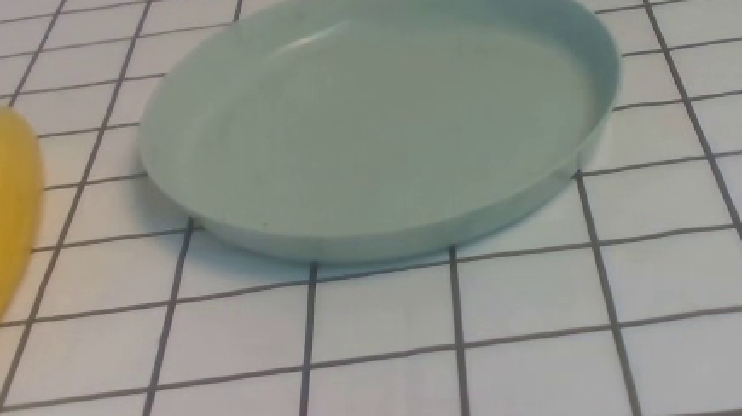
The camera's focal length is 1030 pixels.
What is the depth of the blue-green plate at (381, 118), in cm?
39.0
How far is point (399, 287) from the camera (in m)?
0.348
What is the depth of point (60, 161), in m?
0.431
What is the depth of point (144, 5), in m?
0.534
